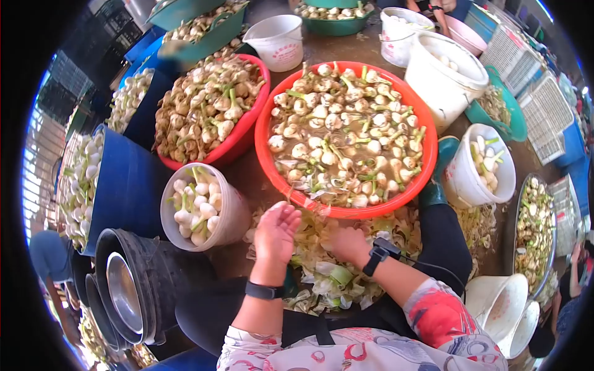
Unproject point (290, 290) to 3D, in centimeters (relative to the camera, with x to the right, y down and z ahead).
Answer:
(-7.0, 31.9, 52.7)

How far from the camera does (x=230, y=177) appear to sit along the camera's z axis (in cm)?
74.0

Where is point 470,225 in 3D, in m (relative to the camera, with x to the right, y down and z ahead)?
(0.661, 0.158, 0.589)

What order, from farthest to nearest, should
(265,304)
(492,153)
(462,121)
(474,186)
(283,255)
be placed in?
1. (462,121)
2. (492,153)
3. (474,186)
4. (283,255)
5. (265,304)

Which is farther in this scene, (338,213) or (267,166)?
(267,166)

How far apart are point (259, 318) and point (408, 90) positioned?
0.790 meters

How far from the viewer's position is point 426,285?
0.863 ft

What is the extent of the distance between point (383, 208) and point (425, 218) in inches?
5.30

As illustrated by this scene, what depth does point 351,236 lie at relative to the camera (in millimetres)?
433

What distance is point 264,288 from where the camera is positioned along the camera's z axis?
10.23 inches

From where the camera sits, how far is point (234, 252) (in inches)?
29.15

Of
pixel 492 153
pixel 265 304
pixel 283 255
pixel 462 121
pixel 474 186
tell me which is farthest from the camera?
pixel 462 121

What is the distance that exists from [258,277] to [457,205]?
2.430 feet

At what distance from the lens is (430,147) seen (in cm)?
53.1

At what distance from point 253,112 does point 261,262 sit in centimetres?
48.0

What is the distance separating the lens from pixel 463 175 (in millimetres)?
470

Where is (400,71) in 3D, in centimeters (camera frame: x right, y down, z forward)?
(51.3, -68.0, 88.3)

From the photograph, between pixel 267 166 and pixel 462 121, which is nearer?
pixel 267 166

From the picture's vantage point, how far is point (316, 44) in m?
0.993

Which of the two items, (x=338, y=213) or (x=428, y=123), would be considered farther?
(x=428, y=123)

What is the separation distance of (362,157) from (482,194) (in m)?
0.412

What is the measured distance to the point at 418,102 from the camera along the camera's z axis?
0.560m

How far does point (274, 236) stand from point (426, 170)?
46.9 centimetres
